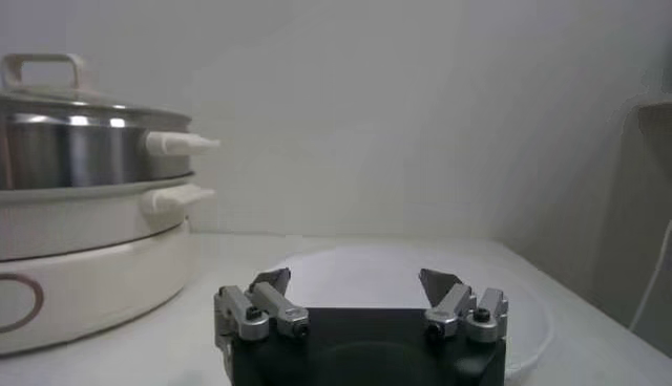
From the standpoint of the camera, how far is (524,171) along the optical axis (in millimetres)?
692

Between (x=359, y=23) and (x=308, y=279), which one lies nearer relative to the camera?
(x=308, y=279)

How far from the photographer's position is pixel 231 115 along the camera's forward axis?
690 mm

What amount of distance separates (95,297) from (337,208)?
1.509ft

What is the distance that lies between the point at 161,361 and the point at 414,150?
0.549 m

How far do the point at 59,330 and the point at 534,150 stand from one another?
0.774 m

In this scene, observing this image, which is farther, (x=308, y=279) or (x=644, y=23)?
(x=644, y=23)

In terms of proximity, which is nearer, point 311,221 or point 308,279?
point 308,279

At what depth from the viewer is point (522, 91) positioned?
665 millimetres

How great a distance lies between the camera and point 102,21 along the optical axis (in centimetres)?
67.5

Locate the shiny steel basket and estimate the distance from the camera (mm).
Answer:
[72,147], 294 mm

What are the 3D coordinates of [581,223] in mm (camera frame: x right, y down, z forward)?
(501, 61, 707)

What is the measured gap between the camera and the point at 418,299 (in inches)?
16.83

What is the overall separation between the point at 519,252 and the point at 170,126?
689 mm

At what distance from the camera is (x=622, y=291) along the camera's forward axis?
72.8 centimetres

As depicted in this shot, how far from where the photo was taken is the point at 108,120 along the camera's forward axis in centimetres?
31.1

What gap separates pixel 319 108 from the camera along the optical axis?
681mm

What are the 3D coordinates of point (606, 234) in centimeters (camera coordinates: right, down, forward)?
(55.5, 8.3, 70.9)
